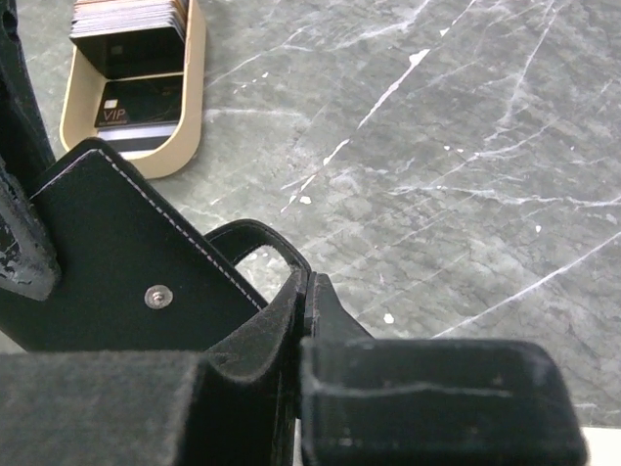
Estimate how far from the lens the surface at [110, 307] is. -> 14 cm.
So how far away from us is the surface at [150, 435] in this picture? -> 3 cm.
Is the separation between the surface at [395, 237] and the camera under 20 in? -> Yes.
